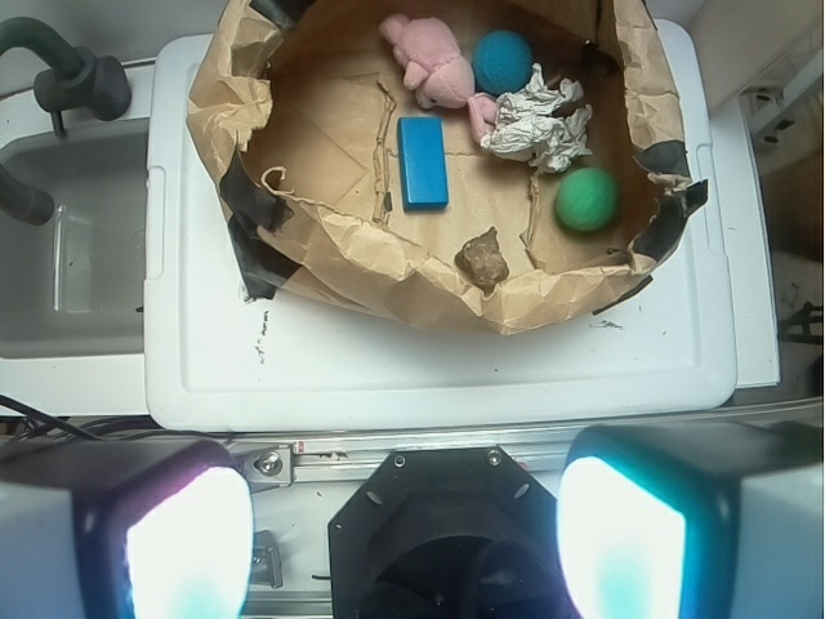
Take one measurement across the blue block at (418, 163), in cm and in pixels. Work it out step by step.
True span: about 3.1 cm
Opposite edges: (400, 165), (445, 161)
Span in pixels = sqrt((445 - 400)^2 + (165 - 161)^2) = 45 px
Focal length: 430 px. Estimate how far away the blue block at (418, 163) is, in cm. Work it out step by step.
Depth = focal length * true span / span in pixels = 430 * 3.1 / 45 = 29.6 cm
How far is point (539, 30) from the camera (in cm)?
29.3
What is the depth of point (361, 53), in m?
0.30
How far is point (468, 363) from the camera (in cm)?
29.6
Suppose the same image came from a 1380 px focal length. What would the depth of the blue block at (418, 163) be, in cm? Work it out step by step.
Depth = focal length * true span / span in pixels = 1380 * 3.1 / 45 = 95.1 cm
